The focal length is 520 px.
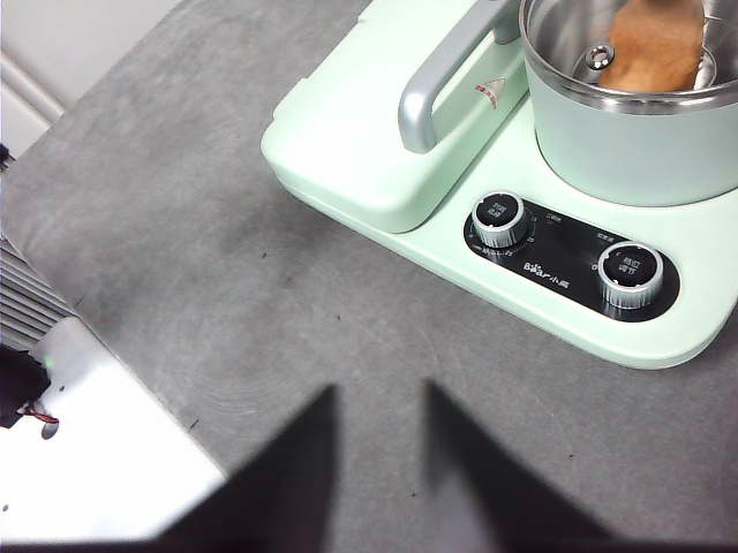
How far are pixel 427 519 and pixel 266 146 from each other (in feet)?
1.00

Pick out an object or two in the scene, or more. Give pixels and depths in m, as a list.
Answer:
- orange-brown potato (657, 47): 0.273 m
- steamer (634, 151): 0.283 m

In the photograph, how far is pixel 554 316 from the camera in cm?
30.8

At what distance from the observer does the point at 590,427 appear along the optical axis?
0.32 meters

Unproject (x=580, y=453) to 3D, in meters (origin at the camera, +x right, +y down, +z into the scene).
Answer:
(0.122, 0.108, 0.316)

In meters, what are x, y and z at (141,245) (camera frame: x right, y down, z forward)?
(-0.253, -0.031, 0.557)

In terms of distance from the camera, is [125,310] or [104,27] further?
[104,27]

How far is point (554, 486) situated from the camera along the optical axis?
0.31 m

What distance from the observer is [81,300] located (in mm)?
548

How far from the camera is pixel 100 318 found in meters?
0.52

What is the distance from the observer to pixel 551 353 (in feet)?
1.15

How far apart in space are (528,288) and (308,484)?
25.7 cm

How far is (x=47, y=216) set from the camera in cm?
64.7

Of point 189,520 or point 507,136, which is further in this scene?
point 507,136

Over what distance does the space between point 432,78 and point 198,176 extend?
33.7cm

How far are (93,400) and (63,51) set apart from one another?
1238 mm

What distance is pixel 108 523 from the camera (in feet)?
1.33

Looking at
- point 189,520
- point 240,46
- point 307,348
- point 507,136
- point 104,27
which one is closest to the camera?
point 189,520
